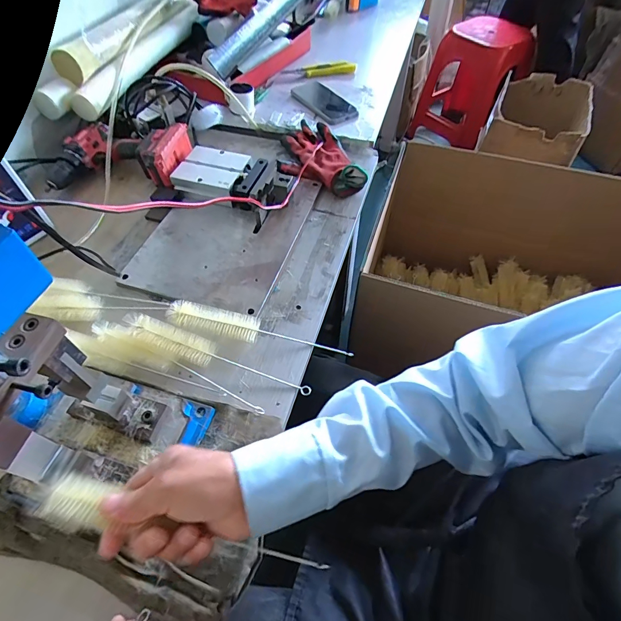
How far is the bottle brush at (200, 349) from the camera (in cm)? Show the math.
Edges: (126, 320), (311, 392)
True span across the view ≈ 24.6 cm
Span in the image = sqrt((311 - 126)^2 + (392 - 320)^2) = 199 px
Focal length ≈ 380 px
Distance from the camera = focal length * true span / span in the image = 380 * 24.6 / 199 = 47.0 cm
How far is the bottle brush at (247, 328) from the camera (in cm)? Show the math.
Edges: (165, 311), (352, 354)
True span across the view ≈ 25.0 cm
Span in the image = sqrt((352 - 165)^2 + (354 - 311)^2) = 192 px
Distance from the camera = focal length * true span / span in the image = 380 * 25.0 / 192 = 49.5 cm
